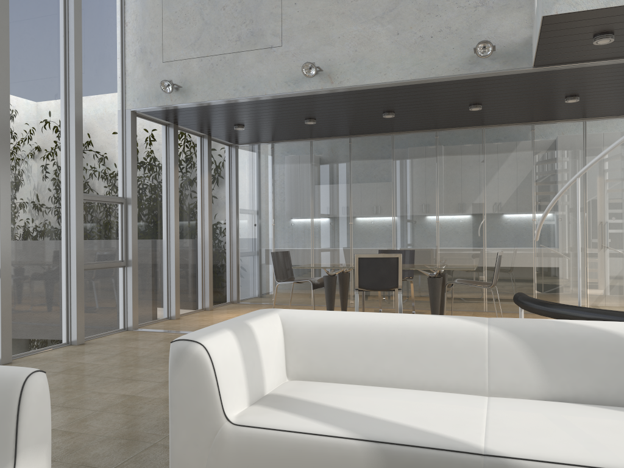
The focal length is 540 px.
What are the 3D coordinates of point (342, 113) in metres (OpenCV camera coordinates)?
(0.39, -1.54, 6.89)

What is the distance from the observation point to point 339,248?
8.56 metres

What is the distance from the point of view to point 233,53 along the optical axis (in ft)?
20.1

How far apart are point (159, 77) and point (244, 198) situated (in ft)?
10.1

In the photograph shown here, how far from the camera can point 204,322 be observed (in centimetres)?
720

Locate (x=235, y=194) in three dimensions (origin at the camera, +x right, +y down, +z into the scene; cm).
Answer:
(-130, -68, 916)

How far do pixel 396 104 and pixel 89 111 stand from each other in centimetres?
354

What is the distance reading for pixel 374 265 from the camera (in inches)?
241

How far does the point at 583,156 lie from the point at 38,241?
271 inches

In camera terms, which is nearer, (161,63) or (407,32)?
(407,32)

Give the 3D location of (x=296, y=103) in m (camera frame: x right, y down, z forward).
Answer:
(-0.18, -1.54, 6.36)

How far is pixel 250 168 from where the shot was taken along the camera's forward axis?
9101mm

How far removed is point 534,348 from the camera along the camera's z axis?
249 centimetres

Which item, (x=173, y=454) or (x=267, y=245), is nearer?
(x=173, y=454)

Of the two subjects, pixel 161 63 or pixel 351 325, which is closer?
pixel 351 325

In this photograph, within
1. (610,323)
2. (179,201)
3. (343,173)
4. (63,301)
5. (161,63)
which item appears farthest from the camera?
(343,173)

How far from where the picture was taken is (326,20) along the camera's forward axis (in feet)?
18.9

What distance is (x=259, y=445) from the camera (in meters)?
2.16

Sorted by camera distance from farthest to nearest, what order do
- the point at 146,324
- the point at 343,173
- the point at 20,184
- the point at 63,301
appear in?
the point at 343,173
the point at 146,324
the point at 63,301
the point at 20,184

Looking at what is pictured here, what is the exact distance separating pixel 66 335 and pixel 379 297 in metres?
4.13

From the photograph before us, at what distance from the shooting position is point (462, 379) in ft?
8.42

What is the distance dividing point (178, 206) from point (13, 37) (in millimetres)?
2973

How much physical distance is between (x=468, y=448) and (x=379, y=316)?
0.97 metres
